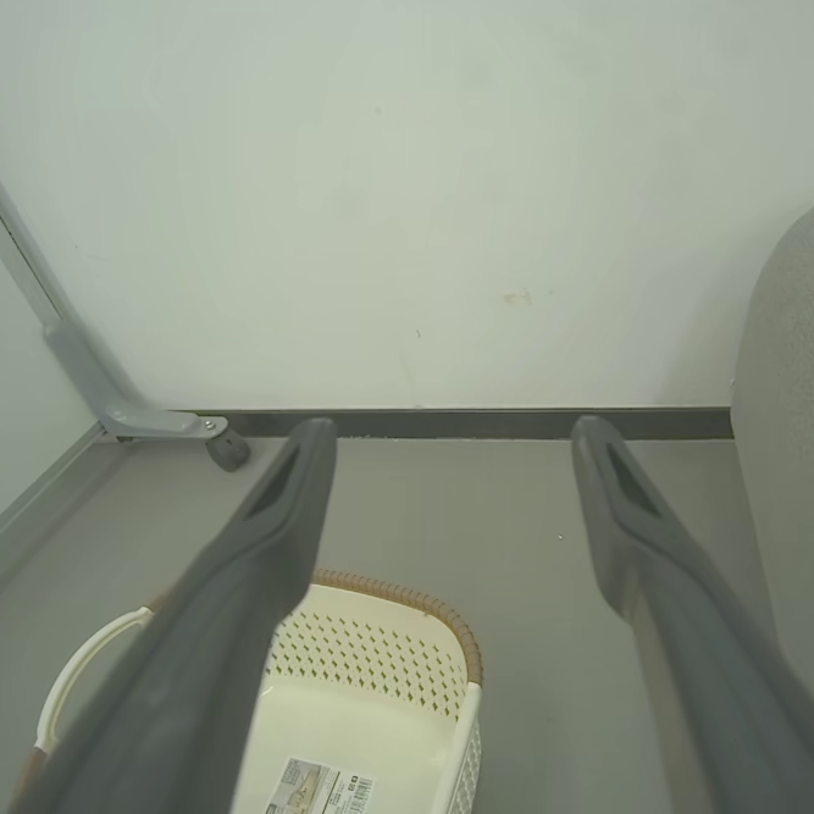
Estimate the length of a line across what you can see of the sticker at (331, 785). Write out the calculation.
Actual size ≈ 8.5 cm
Endpoints: (277, 785), (374, 785)
Size in the image = 374 − 277 = 97 px
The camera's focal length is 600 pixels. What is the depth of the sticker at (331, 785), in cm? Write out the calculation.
Depth = focal length × actual size ÷ size in the image = 600 × 8.5 ÷ 97 = 52.6 cm
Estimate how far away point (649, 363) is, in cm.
68.1
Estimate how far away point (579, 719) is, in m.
0.510
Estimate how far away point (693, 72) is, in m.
0.496
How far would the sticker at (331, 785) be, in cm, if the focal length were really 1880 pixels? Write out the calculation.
Depth = focal length × actual size ÷ size in the image = 1880 × 8.5 ÷ 97 = 164.7 cm
